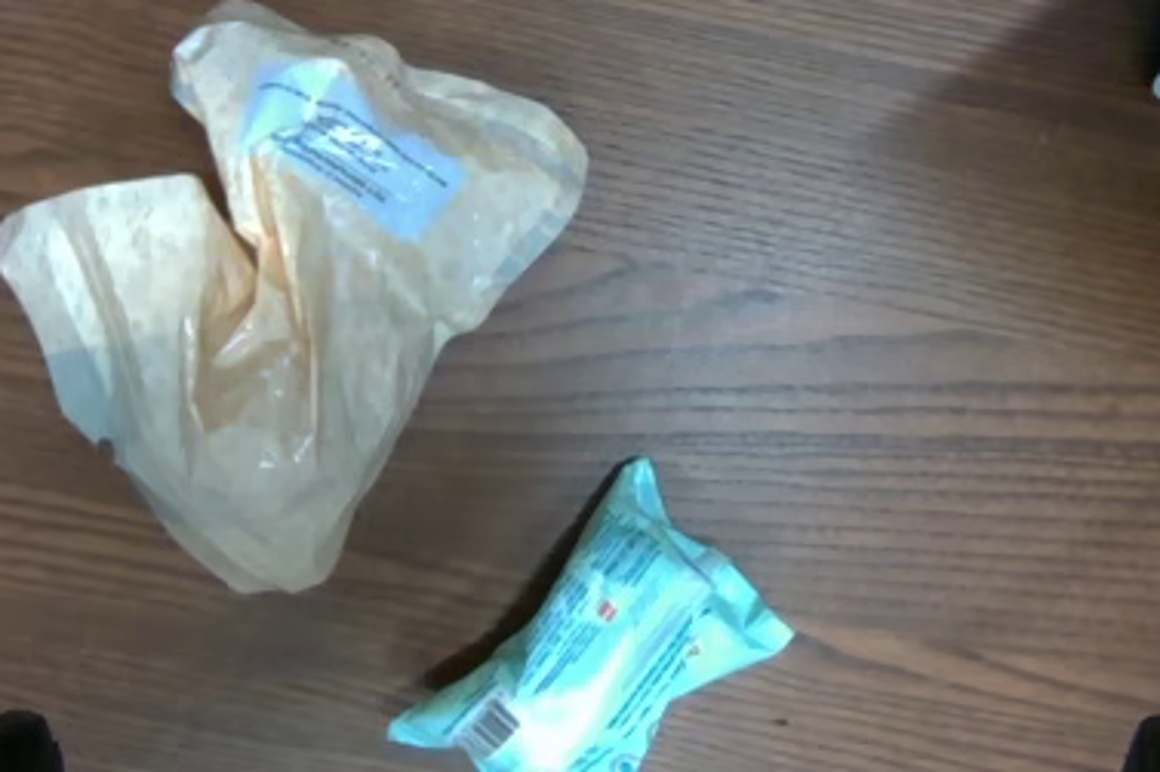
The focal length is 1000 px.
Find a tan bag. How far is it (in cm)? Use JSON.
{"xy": [241, 339], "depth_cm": 30.5}
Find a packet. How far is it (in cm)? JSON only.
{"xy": [650, 625], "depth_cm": 34.2}
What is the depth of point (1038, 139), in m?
0.377
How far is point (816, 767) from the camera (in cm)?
38.8
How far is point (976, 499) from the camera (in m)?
0.385
